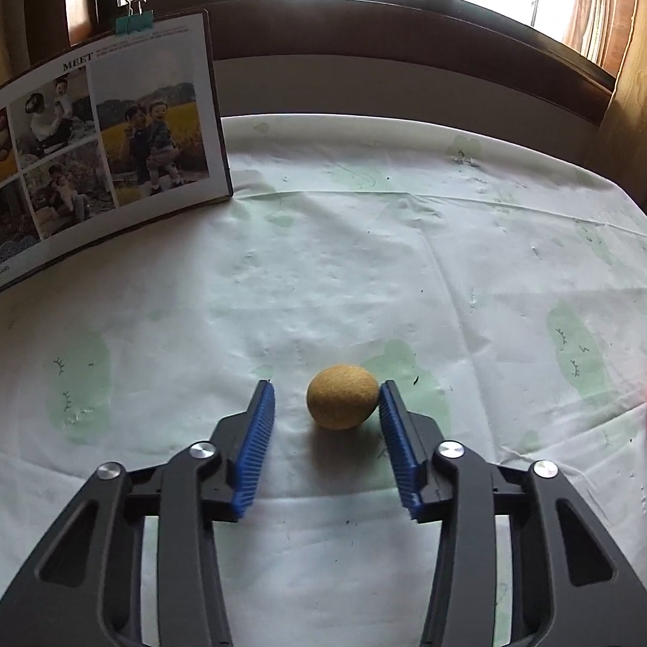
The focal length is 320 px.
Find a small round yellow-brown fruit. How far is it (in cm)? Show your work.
Position in the image: (342, 397)
Edge pixels: (306, 397), (377, 397)
Span in pixels = 377 - 306 = 71 px
Physical span ≈ 2.6 cm
Depth = focal length × physical span / span in pixels = 320 × 2.6 / 71 = 11.7 cm
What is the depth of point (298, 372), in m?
0.135
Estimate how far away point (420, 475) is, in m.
0.072
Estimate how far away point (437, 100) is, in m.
0.481
